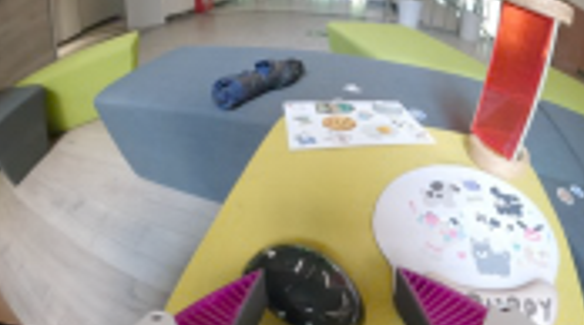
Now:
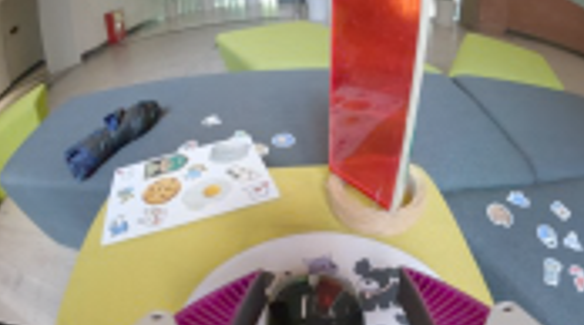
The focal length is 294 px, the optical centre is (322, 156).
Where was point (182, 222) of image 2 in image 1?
[366, 145]
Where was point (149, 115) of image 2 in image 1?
[295, 72]
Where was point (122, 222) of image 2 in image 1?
[308, 137]
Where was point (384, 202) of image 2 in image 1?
[508, 154]
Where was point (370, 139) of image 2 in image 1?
[509, 110]
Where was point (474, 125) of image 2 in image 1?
[550, 137]
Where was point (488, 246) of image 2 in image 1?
[557, 212]
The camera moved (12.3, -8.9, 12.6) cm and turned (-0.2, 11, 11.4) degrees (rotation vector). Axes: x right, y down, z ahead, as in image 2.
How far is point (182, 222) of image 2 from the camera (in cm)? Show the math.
Same point in image 1: (366, 145)
Lens distortion: too large to triangulate
Depth ≈ 27.3 cm
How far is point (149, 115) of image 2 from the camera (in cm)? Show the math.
Same point in image 1: (295, 72)
Lens distortion: too large to triangulate
Depth ≈ 50.9 cm
